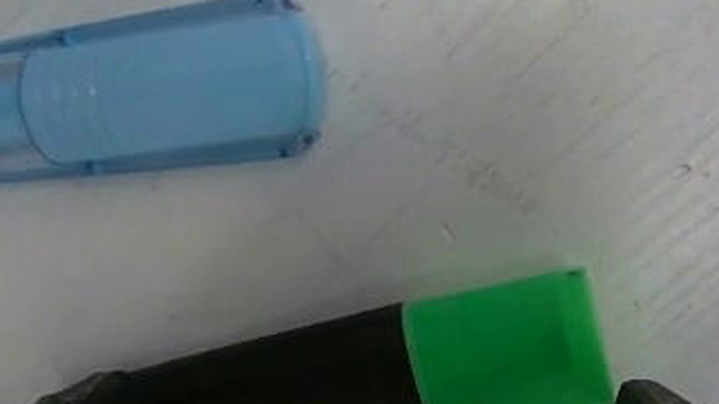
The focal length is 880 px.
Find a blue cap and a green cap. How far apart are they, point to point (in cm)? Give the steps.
Blue cap: at (208, 81), depth ≈ 14.0 cm
Green cap: at (505, 358), depth ≈ 14.6 cm
Gap across the image ≈ 6.5 cm
Depth gap = 14.6 - 14.0 = 0.6 cm
Distance = √(gap across the image² + depth gap²) = √(6.5² + 0.6²) = 6.5 cm
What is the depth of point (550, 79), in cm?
14.9
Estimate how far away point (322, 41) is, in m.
0.150
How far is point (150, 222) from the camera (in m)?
0.161
